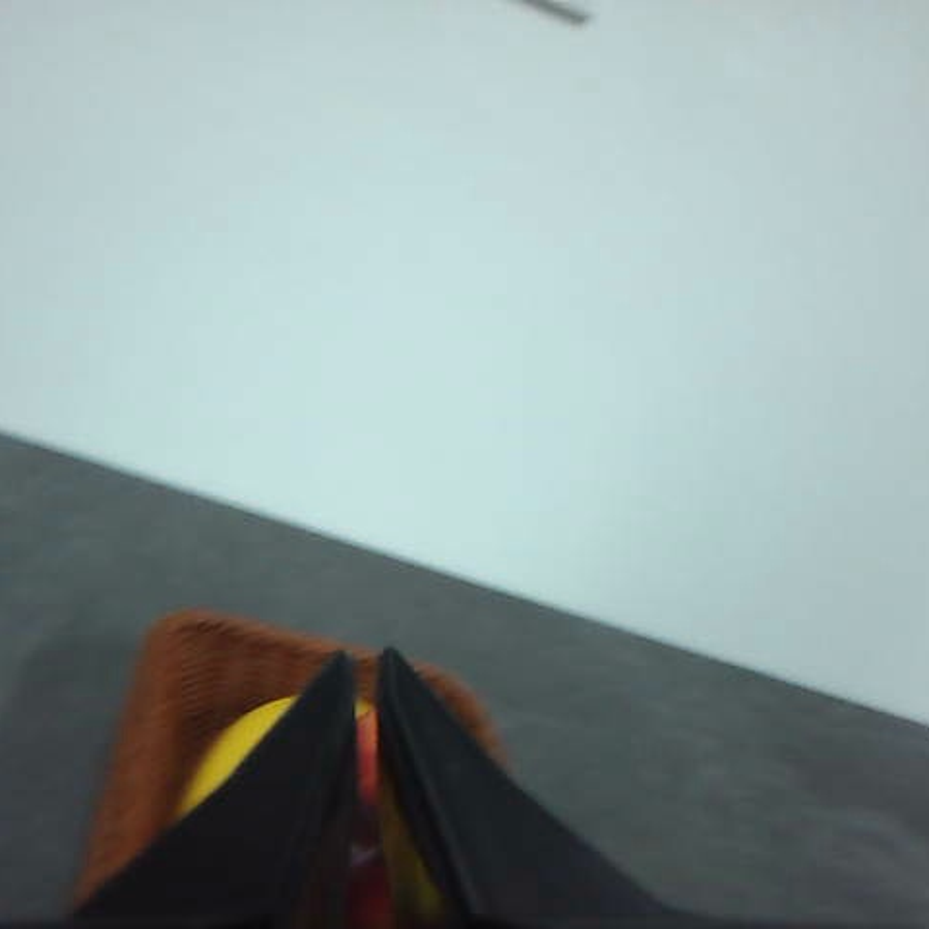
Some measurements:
depth of the basket at (188, 697)
I need it in centimeters. Answer in JSON.
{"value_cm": 47.9}
How should I move — left/right, up/down — so the gripper aims at the basket at (188, 697)? I need it in centimeters. Answer in JSON. Count right and up as positive.
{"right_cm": -9.8, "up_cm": -21.6}
